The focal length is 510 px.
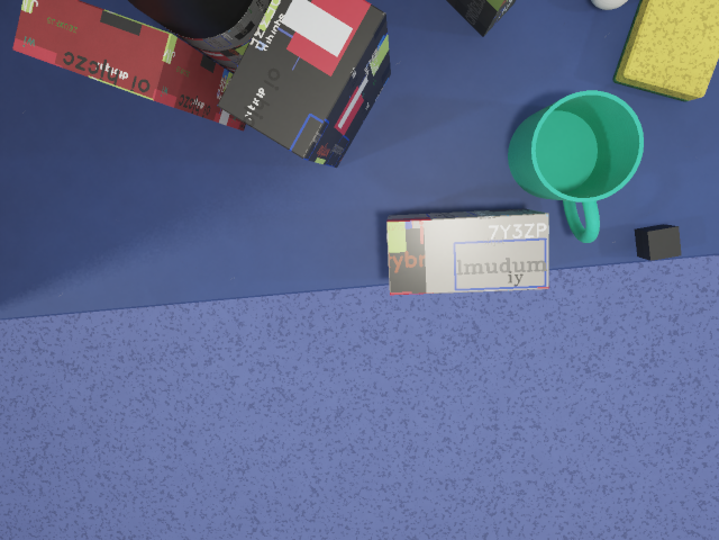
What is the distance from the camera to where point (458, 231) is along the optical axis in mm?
400

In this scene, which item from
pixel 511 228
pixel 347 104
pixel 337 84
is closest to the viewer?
pixel 337 84

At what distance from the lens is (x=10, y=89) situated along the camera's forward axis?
49.0cm

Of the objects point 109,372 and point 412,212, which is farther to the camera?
point 109,372

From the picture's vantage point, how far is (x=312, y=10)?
0.30 meters

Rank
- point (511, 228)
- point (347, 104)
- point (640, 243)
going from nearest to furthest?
point (347, 104)
point (511, 228)
point (640, 243)

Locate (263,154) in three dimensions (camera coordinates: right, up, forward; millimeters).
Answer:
(-90, 108, 481)

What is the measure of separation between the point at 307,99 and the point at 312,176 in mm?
175

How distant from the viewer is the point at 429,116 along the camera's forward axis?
0.46m

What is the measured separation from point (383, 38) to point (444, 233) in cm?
14.8

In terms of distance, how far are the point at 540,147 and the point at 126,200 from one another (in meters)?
0.39

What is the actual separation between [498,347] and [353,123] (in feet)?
3.74

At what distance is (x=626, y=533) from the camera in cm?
149.4

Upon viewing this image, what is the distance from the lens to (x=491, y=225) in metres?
0.40

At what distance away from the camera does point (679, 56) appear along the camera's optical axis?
41.7 centimetres

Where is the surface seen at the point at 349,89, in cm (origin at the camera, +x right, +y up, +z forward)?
(-0.6, 11.3, 32.4)

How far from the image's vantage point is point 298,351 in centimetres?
148.2

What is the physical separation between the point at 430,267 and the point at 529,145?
0.12m

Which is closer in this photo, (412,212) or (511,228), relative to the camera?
(511,228)

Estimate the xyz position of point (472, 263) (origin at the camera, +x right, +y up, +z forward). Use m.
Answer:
(0.089, 0.005, 0.404)

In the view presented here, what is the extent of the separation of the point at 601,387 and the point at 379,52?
4.443ft

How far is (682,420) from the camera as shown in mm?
1427
